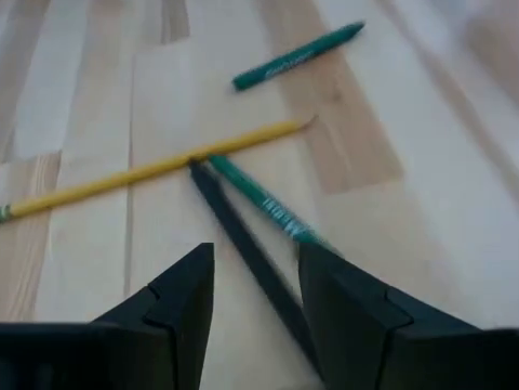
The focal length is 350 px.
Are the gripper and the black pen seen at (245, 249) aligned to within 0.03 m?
yes
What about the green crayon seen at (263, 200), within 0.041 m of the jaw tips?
no
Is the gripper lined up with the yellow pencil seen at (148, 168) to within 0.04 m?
no
